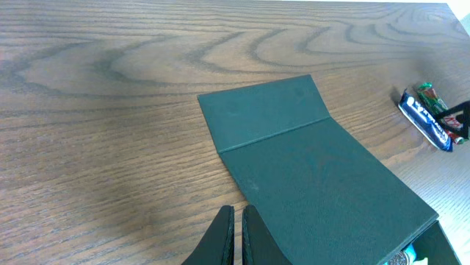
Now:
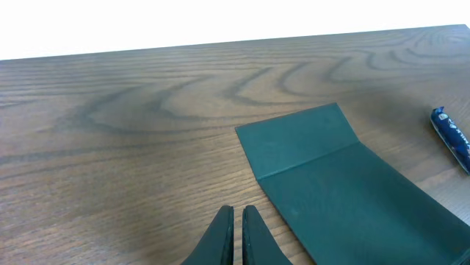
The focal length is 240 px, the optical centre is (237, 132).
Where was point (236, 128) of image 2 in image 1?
[199, 96]
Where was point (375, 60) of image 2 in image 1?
[354, 33]
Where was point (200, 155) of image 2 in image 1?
[156, 124]
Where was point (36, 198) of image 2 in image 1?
out of view
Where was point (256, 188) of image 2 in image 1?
[217, 161]
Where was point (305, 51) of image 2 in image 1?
[281, 17]
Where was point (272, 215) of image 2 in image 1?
[232, 190]
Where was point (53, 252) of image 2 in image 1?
out of view
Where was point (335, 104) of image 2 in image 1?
[308, 76]
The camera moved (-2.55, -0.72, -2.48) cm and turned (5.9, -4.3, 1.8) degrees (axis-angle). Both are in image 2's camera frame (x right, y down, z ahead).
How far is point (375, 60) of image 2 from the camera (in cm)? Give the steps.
Same point in image 1: (354, 33)
Lens distortion: small
Without the rotation = (354, 33) rotated by (-5.9, 4.3, -1.8) degrees = (369, 54)
Shift in x = 369 - 375 = -6 px, too small to triangulate
Estimated depth ~ 51.7 cm
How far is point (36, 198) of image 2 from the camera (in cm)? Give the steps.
Same point in image 1: out of view, so can't triangulate
Estimated depth ~ 23.2 cm
